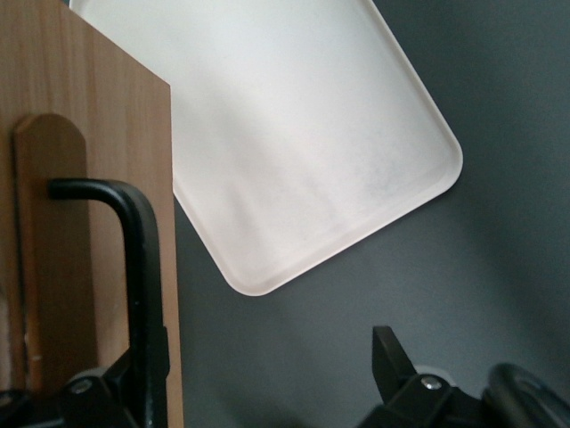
Depth of the spot at pixel (31, 34) from the viewer?
Answer: About 11.5 centimeters.
Depth of the spot at pixel (69, 127) from the viewer?
Answer: About 12.8 centimeters.
Depth of the spot at pixel (388, 40) from the viewer?
Answer: About 32.9 centimeters.
Depth of the handle located at (143, 267) from the viewer?
Answer: About 10.9 centimeters.
Depth of the spot at pixel (529, 174) from the viewer?
Answer: About 32.7 centimeters.
Depth of the spot at pixel (88, 300) from the viewer?
Answer: About 13.3 centimeters.
distance from camera to the spot at pixel (513, 144)?
Answer: About 32.6 centimeters.
Compute the norm of the vector from the spot at pixel (529, 174) to the handle located at (143, 267).
Answer: About 35.7 centimeters.
